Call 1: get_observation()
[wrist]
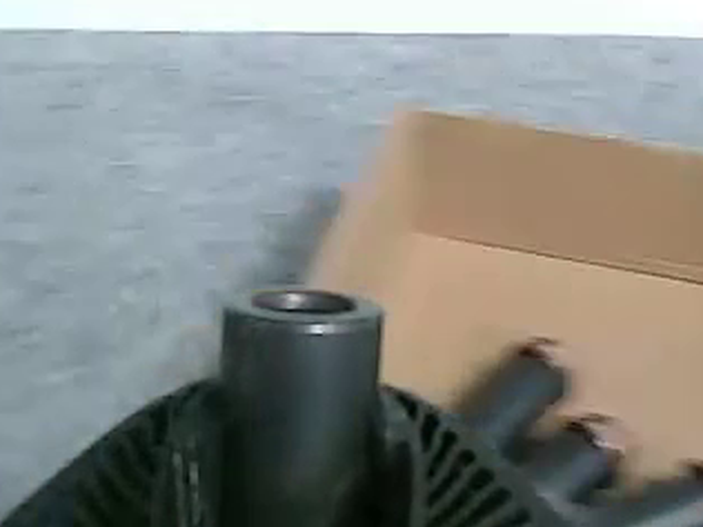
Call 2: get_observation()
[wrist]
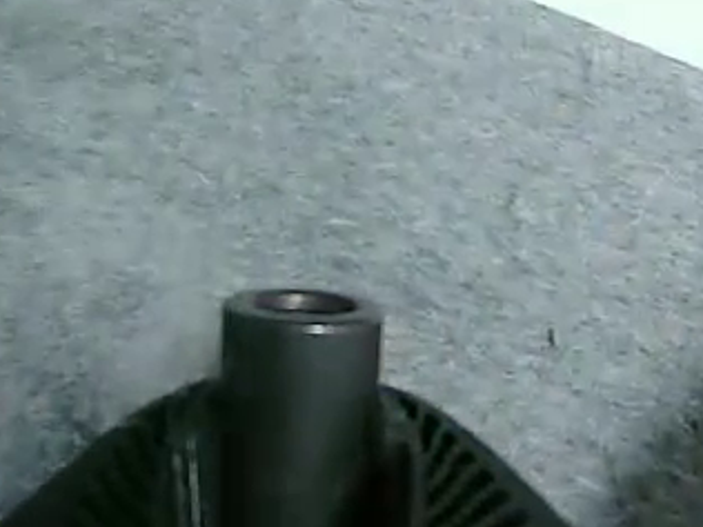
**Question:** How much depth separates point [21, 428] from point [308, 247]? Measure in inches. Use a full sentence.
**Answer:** Measured from the camera, point [308, 247] sits behind point [21, 428] by 2.6 inches.

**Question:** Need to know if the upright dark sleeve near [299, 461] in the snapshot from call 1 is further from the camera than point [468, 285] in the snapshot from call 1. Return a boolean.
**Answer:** false

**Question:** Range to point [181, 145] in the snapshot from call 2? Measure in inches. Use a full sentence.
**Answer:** The distance between the lens and point [181, 145] in the snapshot from call 2 is 13.0 inches.

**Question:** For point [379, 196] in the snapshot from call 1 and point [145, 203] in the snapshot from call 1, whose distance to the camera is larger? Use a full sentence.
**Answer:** Of the two, point [379, 196] in the snapshot from call 1 and point [145, 203] in the snapshot from call 1, the farther is point [145, 203] in the snapshot from call 1.

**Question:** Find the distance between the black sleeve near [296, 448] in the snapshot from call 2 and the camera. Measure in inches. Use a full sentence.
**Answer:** The black sleeve near [296, 448] in the snapshot from call 2 appears at a camera distance of 4.6 inches.

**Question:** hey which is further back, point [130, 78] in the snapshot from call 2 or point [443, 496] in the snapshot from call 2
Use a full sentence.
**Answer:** For point [130, 78] in the snapshot from call 2 versus point [443, 496] in the snapshot from call 2, the deeper object is point [130, 78] in the snapshot from call 2.

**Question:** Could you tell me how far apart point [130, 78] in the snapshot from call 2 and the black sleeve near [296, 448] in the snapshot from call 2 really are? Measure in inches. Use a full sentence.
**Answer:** From point [130, 78] in the snapshot from call 2 to the black sleeve near [296, 448] in the snapshot from call 2 it is 10.4 inches.

